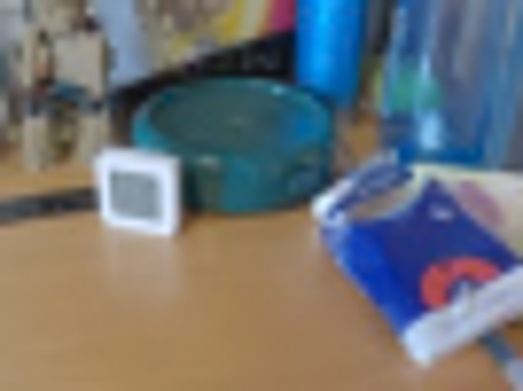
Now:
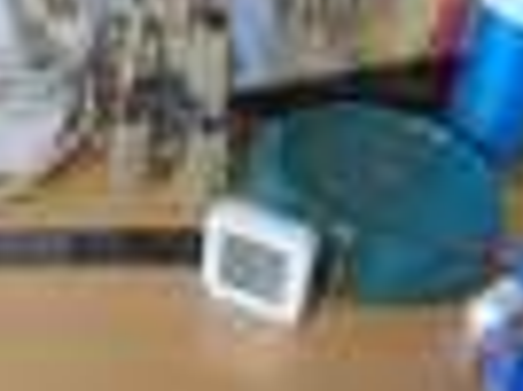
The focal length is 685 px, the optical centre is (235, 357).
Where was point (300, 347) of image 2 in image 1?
[183, 254]
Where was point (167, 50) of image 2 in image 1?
[57, 56]
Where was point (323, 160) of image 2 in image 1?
[187, 117]
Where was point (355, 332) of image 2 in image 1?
[226, 238]
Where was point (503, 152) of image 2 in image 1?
[338, 96]
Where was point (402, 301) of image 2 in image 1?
[259, 208]
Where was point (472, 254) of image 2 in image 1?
[311, 165]
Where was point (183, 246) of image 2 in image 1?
[84, 199]
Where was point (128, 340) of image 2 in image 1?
[48, 264]
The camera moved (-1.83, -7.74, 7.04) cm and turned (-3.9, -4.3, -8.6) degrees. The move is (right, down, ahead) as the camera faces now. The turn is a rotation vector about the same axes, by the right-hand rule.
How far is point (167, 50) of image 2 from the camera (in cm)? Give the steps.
Same point in image 1: (57, 56)
Lens distortion: too large to triangulate
Depth ≈ 29.8 cm
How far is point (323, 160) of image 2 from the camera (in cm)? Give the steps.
Same point in image 1: (187, 117)
Lens distortion: too large to triangulate
Depth ≈ 31.5 cm
